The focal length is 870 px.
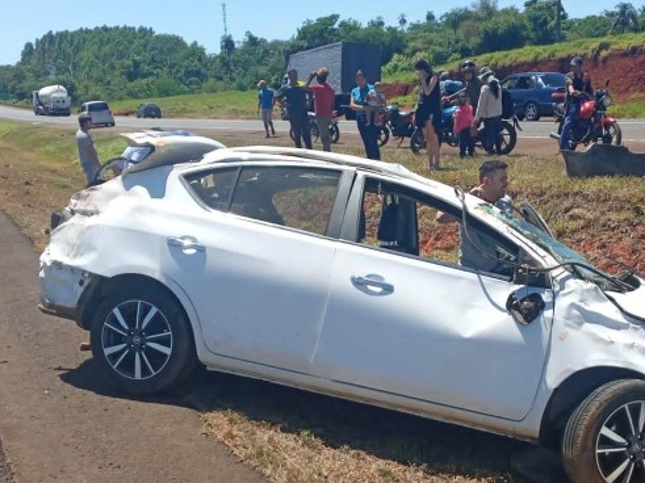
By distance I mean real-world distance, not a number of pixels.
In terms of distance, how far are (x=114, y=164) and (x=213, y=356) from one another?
1.83 m

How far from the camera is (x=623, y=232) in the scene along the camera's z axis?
893 cm

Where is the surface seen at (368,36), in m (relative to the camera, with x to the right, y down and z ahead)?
(3.89, -17.32, 73.66)

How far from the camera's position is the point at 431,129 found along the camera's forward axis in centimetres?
1261

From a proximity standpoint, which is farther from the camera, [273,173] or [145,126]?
[145,126]

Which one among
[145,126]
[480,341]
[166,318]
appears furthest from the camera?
[145,126]

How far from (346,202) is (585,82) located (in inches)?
417

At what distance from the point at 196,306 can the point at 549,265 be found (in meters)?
2.19

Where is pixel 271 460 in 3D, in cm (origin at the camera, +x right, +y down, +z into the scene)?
(-28, 121, 485)

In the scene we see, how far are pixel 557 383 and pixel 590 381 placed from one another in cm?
19

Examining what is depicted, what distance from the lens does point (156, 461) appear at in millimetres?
4873

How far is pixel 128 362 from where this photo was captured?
579cm

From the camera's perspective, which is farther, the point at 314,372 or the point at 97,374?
the point at 97,374

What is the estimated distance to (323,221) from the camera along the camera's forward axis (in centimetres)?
541

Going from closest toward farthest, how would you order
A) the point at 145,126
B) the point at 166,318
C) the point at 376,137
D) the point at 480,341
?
the point at 480,341 → the point at 166,318 → the point at 376,137 → the point at 145,126

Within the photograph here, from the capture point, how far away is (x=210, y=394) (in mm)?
5878

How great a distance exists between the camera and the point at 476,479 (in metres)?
4.70

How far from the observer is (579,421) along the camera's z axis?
4423 mm

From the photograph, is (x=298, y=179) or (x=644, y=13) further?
(x=644, y=13)

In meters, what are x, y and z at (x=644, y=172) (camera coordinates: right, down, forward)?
(3.75, -0.80, 10.00)

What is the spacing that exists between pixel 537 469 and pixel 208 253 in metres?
2.37

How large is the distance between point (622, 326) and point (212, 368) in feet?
8.35

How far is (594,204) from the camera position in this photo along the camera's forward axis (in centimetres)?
950
